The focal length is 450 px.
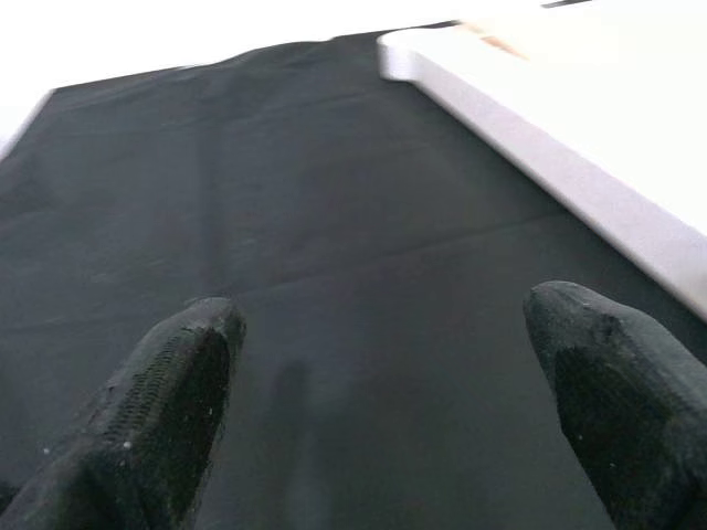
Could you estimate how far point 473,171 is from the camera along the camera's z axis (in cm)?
29.1

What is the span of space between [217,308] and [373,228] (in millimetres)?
177

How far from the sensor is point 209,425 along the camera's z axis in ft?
0.26

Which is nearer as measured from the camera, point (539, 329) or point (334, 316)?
point (539, 329)

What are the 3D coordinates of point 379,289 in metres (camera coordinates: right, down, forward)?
(0.012, 0.013, 0.225)

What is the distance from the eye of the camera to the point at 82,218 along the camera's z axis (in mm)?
312

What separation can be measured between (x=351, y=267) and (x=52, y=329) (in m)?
0.16

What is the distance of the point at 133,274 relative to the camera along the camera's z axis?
25.8cm

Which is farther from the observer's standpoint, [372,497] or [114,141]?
[114,141]

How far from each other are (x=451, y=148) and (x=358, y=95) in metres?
0.14

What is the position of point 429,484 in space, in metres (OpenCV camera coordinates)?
(0.025, 0.074, 0.150)

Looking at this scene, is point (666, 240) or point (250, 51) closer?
point (666, 240)

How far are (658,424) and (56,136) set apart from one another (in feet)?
1.71

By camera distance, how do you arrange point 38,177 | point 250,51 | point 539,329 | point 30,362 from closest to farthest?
point 539,329
point 30,362
point 38,177
point 250,51

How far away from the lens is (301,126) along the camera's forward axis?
38.3 cm

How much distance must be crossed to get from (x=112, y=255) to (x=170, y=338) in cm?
23.1

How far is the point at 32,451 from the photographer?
18.2 cm

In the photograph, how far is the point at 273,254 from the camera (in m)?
0.25

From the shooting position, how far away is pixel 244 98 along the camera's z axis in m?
0.45

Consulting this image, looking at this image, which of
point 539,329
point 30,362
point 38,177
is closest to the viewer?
point 539,329

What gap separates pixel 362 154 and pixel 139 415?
0.944 feet

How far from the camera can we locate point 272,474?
0.538ft

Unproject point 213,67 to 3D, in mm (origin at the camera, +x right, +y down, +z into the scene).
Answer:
(-167, -231, 525)
